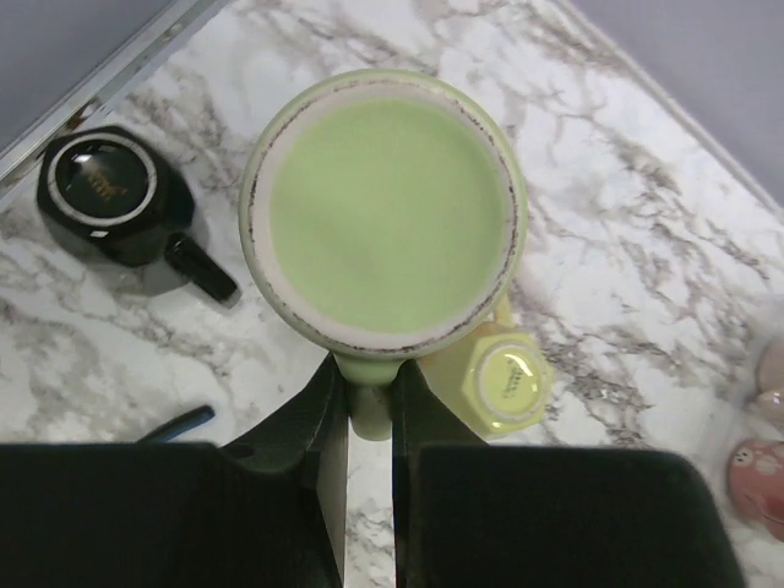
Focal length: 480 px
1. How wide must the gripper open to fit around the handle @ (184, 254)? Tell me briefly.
Side to side, the width of the handle @ (184, 254) is about 1.7 cm.
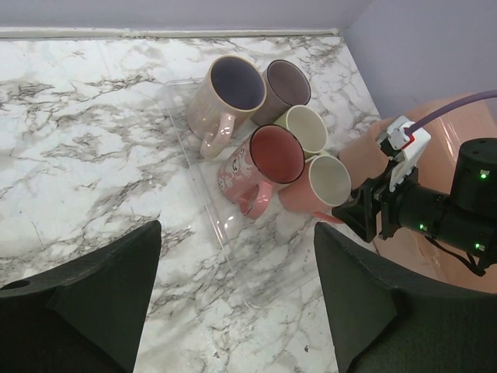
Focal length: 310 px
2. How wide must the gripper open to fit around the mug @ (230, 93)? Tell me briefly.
Side to side, the width of the mug @ (230, 93) is about 7.6 cm.
